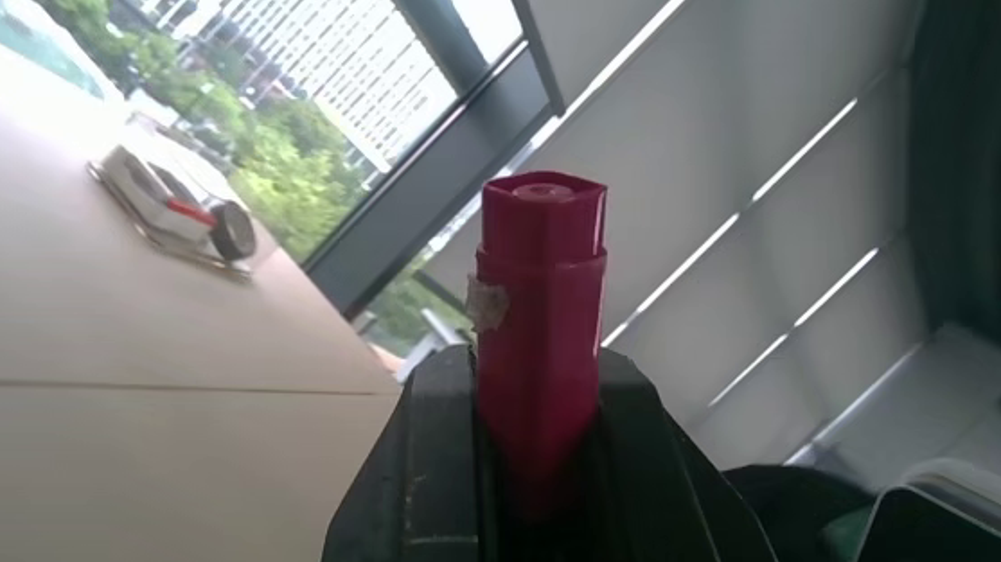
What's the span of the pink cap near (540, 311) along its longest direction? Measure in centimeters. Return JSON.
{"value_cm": 3.4}
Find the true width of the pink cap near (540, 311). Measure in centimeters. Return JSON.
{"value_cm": 1.2}
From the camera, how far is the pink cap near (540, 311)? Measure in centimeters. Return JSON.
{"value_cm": 6.6}
